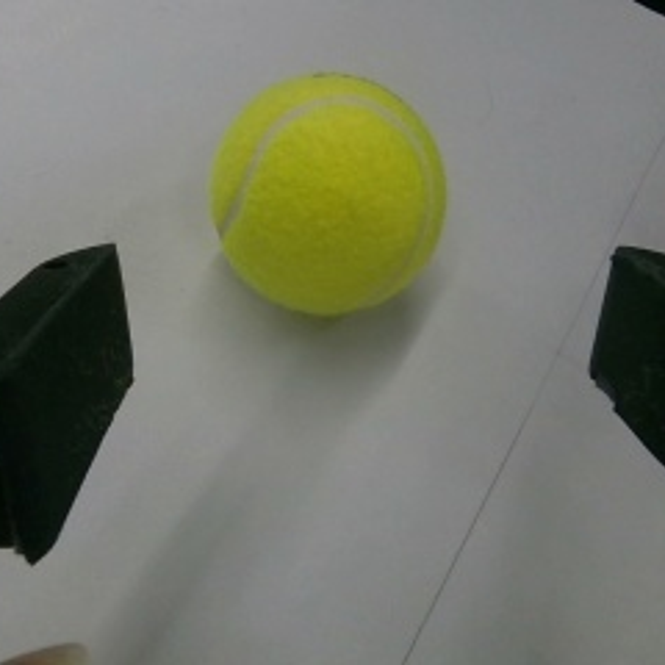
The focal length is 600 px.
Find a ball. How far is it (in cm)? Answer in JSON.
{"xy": [333, 195], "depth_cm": 14.3}
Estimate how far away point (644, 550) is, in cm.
17.0
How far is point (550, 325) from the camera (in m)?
0.21
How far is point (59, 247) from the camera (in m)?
0.19
